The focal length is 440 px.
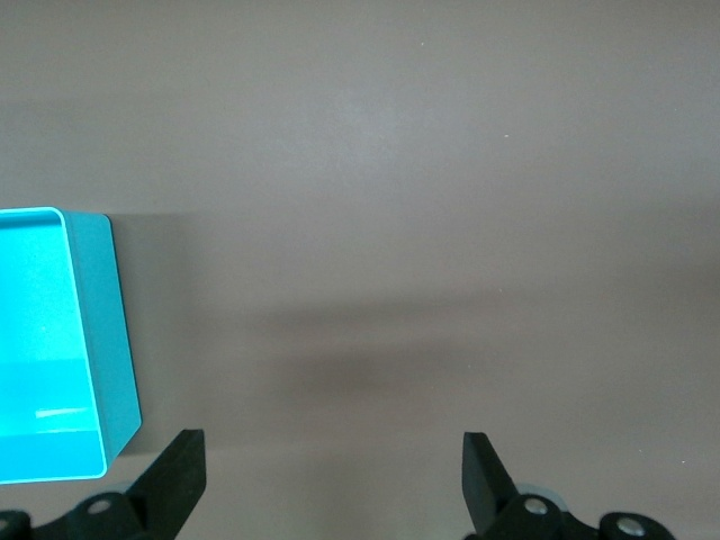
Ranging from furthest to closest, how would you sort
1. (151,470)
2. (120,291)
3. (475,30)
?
1. (120,291)
2. (475,30)
3. (151,470)

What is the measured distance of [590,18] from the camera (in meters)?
0.524

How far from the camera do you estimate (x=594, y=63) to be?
1.747ft

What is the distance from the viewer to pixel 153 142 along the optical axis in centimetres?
54.8

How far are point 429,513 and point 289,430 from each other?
0.241 m

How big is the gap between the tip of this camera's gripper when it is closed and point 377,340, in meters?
0.429

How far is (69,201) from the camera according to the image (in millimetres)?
561

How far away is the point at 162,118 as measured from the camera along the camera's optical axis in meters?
0.544

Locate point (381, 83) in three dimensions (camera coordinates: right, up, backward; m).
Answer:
(0.023, 0.236, -0.537)

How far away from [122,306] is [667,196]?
73.2 cm

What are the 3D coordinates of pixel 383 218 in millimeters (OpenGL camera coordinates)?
(25, 72, -565)

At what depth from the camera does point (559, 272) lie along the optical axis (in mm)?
576

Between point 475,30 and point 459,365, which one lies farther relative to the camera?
point 459,365

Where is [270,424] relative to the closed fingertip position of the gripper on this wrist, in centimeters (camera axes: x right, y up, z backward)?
(-12.1, -14.9, -44.8)

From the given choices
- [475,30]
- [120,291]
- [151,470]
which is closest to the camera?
[151,470]

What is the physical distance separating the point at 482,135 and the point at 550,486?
50.5cm

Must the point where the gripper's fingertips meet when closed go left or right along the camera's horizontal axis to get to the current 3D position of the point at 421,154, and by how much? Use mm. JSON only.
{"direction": "right", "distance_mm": 83}

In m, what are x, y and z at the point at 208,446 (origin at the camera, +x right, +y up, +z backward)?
(-0.221, -0.244, -0.618)

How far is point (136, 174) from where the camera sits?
0.555 metres

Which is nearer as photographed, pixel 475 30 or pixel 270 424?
pixel 475 30

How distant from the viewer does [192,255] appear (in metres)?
0.573

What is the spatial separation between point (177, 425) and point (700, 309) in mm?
739

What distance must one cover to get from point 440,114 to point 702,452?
0.604 meters

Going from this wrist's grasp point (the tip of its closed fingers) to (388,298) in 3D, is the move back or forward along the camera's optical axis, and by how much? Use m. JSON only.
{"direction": "forward", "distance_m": 0.418}

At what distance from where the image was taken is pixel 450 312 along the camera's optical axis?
0.585 meters

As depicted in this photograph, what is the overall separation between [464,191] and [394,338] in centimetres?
21.3

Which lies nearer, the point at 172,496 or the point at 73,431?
the point at 172,496
